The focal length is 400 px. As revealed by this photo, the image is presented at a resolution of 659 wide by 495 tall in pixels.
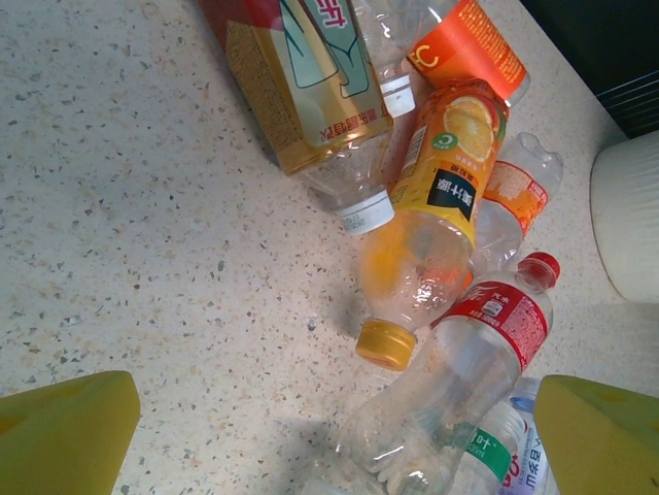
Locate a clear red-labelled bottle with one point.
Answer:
(484, 341)

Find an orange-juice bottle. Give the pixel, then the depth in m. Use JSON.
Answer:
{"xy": [432, 228], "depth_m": 0.223}

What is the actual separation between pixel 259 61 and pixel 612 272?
1.635 ft

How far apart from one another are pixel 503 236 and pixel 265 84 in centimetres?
19.1

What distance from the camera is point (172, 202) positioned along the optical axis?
0.20 meters

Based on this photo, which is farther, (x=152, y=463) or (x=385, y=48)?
(x=385, y=48)

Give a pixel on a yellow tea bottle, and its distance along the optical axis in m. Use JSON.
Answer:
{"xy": [300, 93], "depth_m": 0.185}

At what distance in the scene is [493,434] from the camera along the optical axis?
0.25 m

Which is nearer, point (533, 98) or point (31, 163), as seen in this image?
point (31, 163)

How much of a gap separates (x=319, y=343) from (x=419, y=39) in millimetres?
220

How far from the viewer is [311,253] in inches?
9.43

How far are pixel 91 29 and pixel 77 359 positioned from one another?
148 mm

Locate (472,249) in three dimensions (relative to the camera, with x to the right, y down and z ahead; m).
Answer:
(0.085, 0.001, 0.238)

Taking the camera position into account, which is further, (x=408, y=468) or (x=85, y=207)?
(x=408, y=468)

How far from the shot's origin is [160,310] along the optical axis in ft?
0.61

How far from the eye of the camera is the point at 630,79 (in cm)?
55.2

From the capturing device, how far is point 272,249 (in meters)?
0.23

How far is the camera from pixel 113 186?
0.18 m

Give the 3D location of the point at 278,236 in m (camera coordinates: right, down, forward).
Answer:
(-0.029, -0.006, 0.228)

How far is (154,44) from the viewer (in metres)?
0.20
